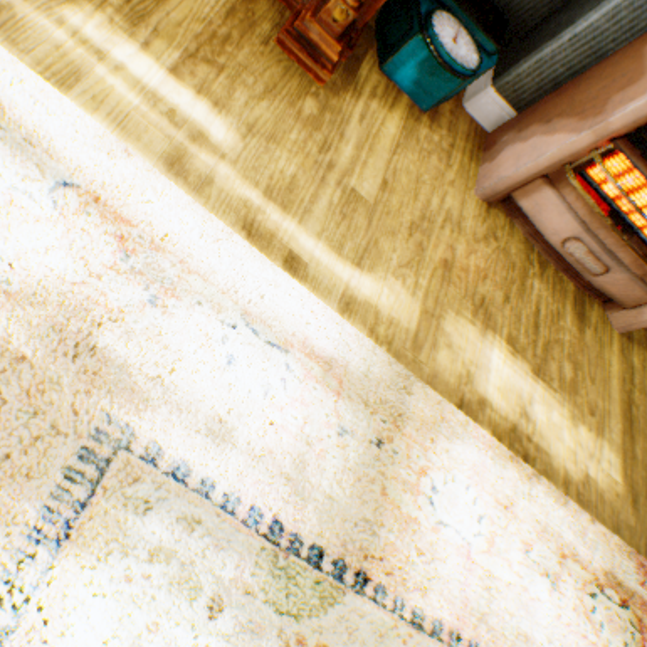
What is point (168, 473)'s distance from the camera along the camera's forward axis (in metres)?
1.30

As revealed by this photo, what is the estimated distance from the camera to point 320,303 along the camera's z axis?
1.80 meters

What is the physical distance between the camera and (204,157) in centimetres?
170

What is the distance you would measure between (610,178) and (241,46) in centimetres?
165

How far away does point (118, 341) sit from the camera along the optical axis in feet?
4.25

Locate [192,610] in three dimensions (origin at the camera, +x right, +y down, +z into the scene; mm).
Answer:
(-309, 657, 1241)

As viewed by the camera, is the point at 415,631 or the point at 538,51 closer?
the point at 415,631

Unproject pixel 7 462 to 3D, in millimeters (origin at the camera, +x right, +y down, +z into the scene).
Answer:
(-675, 297, 1070)

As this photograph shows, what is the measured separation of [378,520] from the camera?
1.68m

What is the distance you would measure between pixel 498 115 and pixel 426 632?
2422 mm

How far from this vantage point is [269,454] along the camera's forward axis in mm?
1495

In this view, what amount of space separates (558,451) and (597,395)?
20.4 inches

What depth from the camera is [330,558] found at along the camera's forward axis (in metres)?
1.53

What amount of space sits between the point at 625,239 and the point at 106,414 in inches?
95.8

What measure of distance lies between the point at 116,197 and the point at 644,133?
84.0 inches

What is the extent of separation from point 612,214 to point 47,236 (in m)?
2.60

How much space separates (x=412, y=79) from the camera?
8.33 ft

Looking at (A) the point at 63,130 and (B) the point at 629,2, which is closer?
(A) the point at 63,130

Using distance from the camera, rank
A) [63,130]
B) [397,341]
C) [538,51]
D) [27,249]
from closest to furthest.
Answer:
[27,249] → [63,130] → [397,341] → [538,51]

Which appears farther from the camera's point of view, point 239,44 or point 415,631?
point 239,44

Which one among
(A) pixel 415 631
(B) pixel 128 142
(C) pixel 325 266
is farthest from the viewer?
(C) pixel 325 266

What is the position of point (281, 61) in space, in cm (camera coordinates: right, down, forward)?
(-18, -106, 210)

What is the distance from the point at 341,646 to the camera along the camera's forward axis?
1475 millimetres
